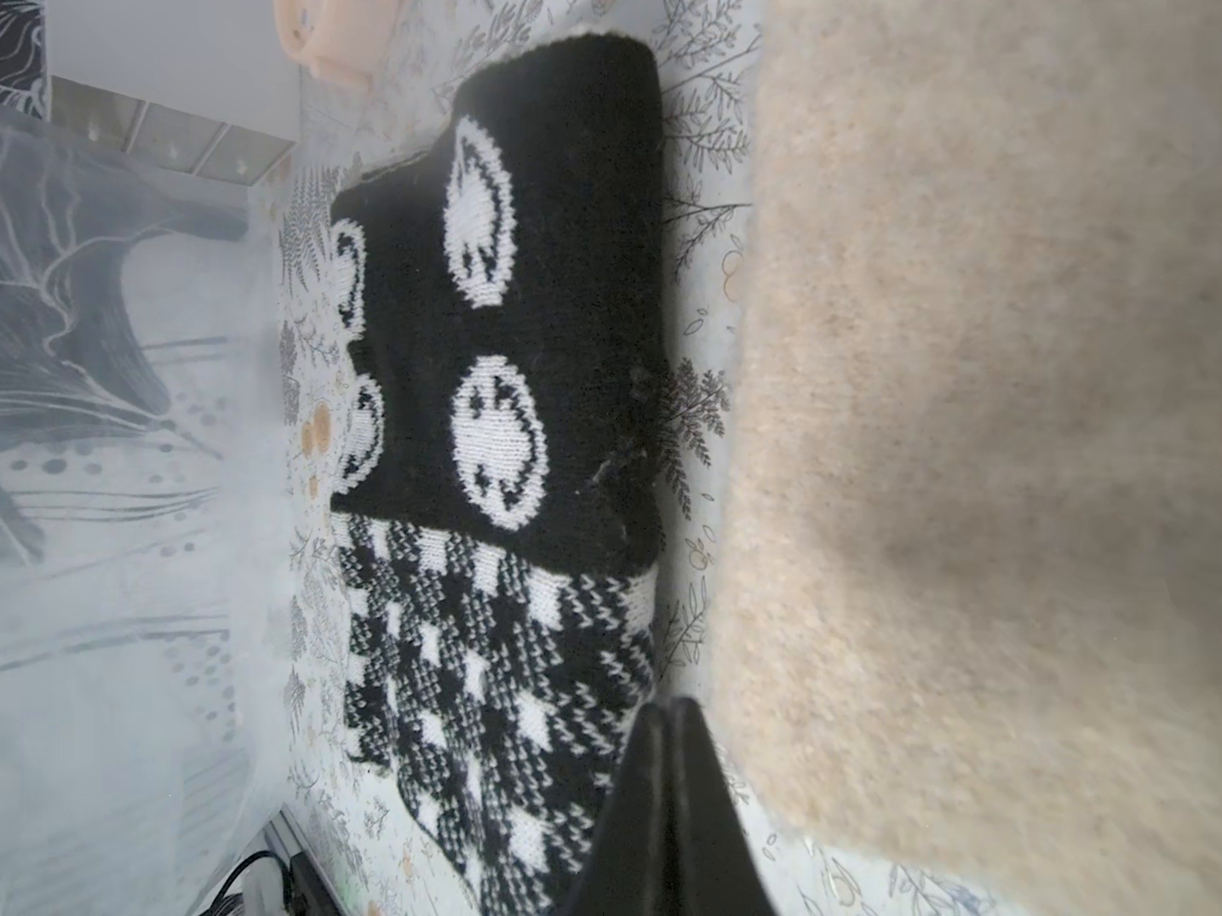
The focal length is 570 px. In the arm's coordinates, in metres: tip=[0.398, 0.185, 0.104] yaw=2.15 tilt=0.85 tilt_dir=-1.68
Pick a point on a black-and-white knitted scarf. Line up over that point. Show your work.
Black-and-white knitted scarf: at (547, 338)
Going straight down, the gripper lands at: (810, 649)
Gap right in the picture: about -0.087 m
Gap up in the picture: about 0.074 m
Picture right, in the arm's axes = (cos(yaw), sin(yaw)) = (cos(2.15), sin(2.15)) = (-0.547, 0.837)
Picture up, in the arm's axes = (-sin(yaw), cos(yaw)) = (-0.837, -0.547)
Move = gap right * picture right + gap up * picture up = -0.087 * (-0.547, 0.837) + 0.074 * (-0.837, -0.547) = (-0.014, -0.113) m
Target = tip + move = (0.398, 0.185) + (-0.014, -0.113) = (0.384, 0.072) m
Length of the move = sqrt((-0.014)^2 + (-0.113)^2) = 0.114 m
Lined up already (within 0.02 m)? 0.114 >= 0.02, so no
